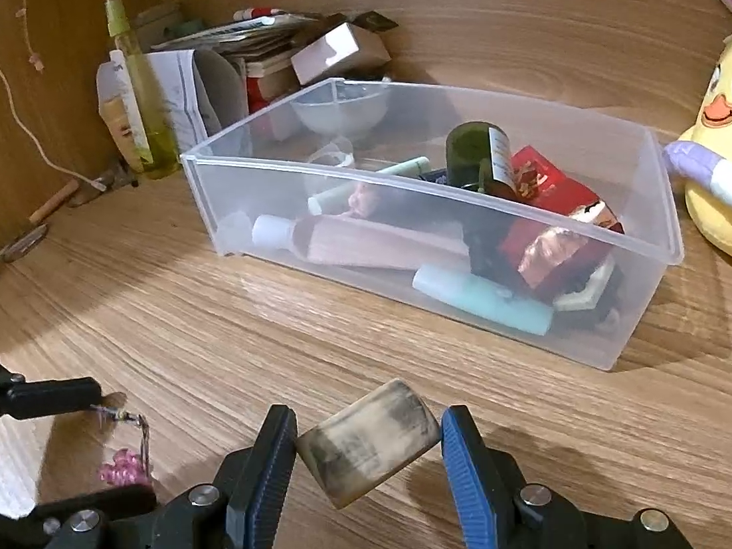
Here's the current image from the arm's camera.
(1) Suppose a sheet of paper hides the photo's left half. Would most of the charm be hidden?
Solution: Yes
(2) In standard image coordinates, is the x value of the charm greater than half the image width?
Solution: No
